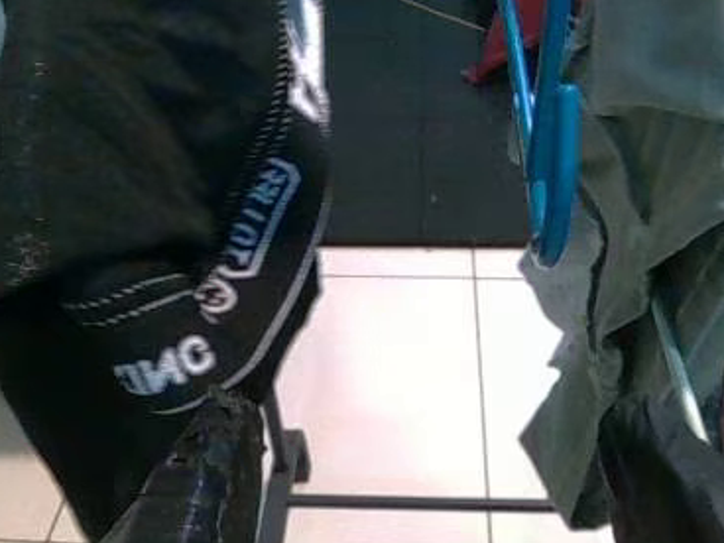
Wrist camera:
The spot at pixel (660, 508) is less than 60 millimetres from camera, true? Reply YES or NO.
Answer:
NO.
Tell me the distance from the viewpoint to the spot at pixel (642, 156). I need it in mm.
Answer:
319 millimetres.
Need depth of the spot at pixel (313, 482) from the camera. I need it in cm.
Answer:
95.8 centimetres.
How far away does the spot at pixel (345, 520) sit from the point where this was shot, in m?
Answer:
0.926 metres.
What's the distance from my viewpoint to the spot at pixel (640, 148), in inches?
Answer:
12.6 inches.
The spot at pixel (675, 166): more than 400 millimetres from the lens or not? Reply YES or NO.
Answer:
NO.
